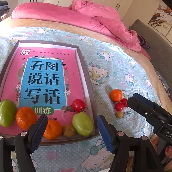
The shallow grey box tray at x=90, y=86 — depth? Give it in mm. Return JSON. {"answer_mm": 224}
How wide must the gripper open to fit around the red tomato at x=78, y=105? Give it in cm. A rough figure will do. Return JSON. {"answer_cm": 3}
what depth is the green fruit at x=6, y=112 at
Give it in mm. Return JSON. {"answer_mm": 121}
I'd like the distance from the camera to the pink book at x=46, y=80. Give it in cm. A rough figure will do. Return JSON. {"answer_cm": 22}
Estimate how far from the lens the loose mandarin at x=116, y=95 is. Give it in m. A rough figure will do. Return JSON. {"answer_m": 0.26}
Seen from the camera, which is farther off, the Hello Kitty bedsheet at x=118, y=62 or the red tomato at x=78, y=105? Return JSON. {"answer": "Hello Kitty bedsheet"}
